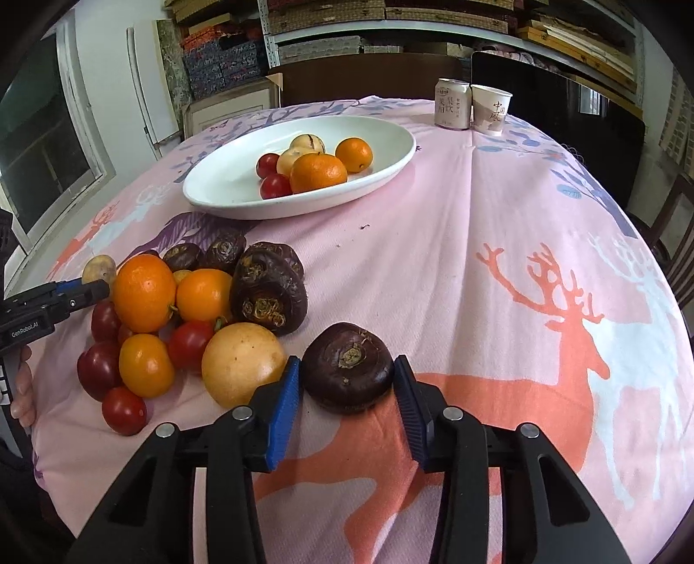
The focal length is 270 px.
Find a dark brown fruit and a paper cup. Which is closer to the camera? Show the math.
Dark brown fruit: at (345, 371), depth ≈ 11.0 cm
Paper cup: at (490, 102), depth ≈ 29.8 cm
Depths: 11.0 < 29.8
Closer to the camera: dark brown fruit
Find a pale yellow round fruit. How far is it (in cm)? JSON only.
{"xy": [244, 357], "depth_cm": 10.7}
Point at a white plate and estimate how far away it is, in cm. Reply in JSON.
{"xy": [222, 185], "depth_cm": 26.7}
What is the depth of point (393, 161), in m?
0.241
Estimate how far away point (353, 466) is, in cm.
9.4
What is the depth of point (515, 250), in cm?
16.2
